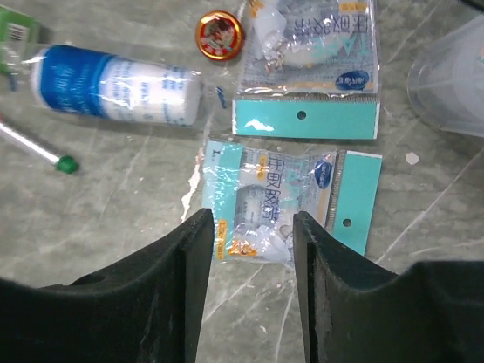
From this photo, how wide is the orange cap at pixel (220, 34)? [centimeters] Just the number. 2.6
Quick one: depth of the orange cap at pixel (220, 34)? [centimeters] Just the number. 18.3
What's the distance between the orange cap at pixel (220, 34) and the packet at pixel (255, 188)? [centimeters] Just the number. 8.5
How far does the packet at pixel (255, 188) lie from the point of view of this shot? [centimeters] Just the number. 19.4
